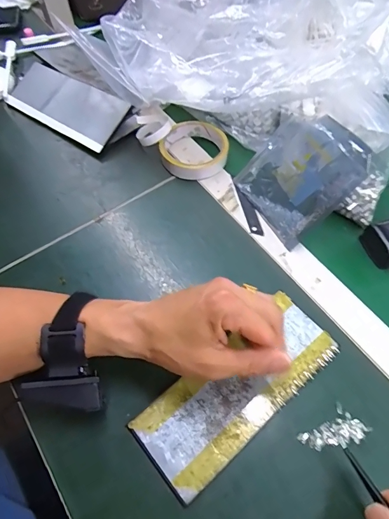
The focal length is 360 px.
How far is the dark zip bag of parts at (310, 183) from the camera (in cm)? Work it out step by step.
Endpoints: (346, 128), (261, 216)
Physical size: about 14.2 cm
Size in the image = sqrt((346 - 261)^2 + (216 - 128)^2) = 122 px
Depth = focal length * physical size / size in the image = 360 * 14.2 / 122 = 41.9 cm
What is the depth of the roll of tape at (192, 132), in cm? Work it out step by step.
Endpoints: (159, 150), (229, 150)
Physical size: about 9.5 cm
Size in the image = 229 - 159 = 70 px
Depth = focal length * physical size / size in the image = 360 * 9.5 / 70 = 48.9 cm
